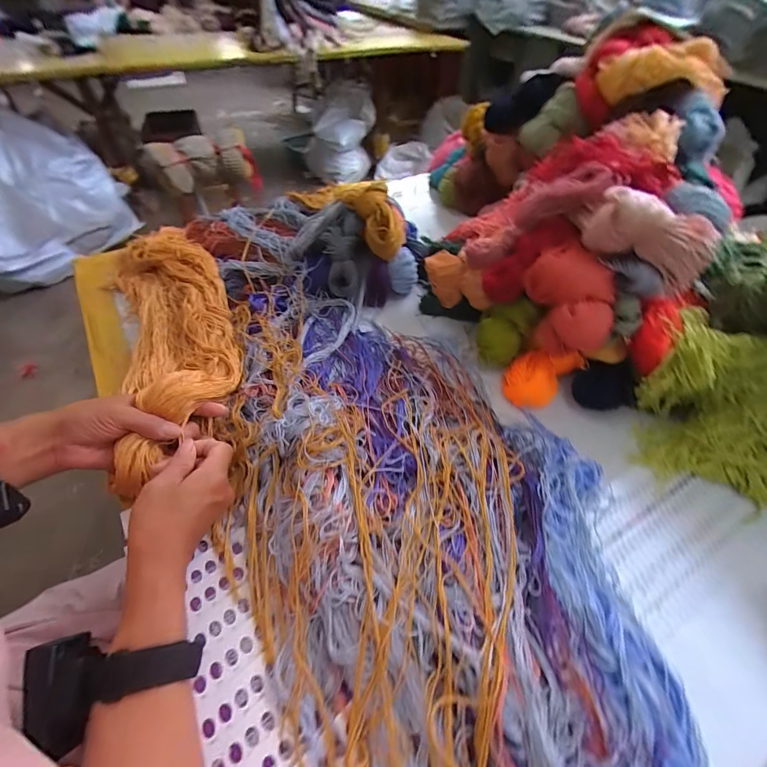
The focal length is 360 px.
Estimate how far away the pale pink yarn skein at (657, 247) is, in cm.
38.1
